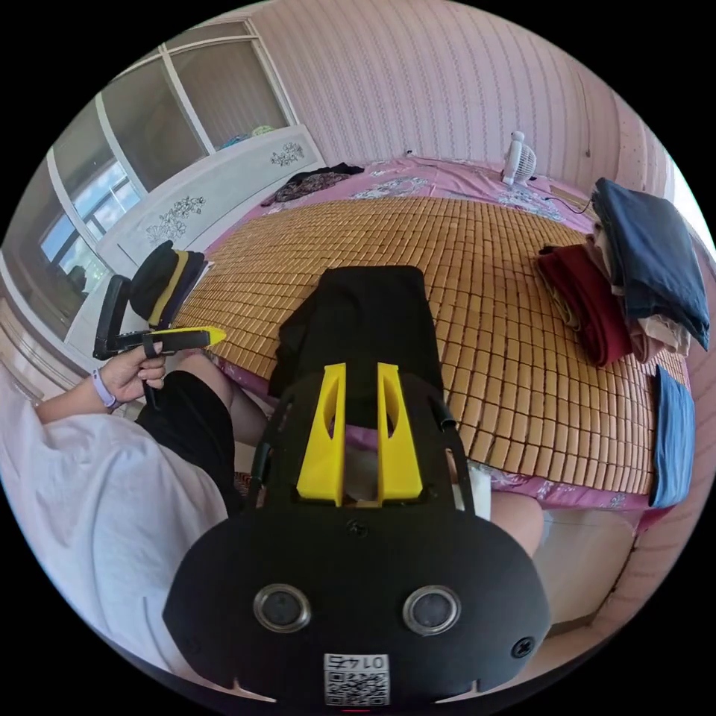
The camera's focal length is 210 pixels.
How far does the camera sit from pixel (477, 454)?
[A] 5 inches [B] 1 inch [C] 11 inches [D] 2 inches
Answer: [C] 11 inches
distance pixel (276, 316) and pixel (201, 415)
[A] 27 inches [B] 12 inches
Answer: [B] 12 inches
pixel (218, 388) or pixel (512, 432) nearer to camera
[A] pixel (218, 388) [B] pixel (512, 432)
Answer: [B] pixel (512, 432)
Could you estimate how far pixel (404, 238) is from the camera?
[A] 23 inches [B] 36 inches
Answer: [A] 23 inches
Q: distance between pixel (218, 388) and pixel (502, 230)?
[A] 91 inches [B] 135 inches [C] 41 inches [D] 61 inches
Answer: [C] 41 inches
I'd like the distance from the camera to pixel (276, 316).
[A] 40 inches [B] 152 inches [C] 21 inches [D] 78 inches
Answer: [C] 21 inches
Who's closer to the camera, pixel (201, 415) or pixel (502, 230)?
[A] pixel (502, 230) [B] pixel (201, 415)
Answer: [B] pixel (201, 415)
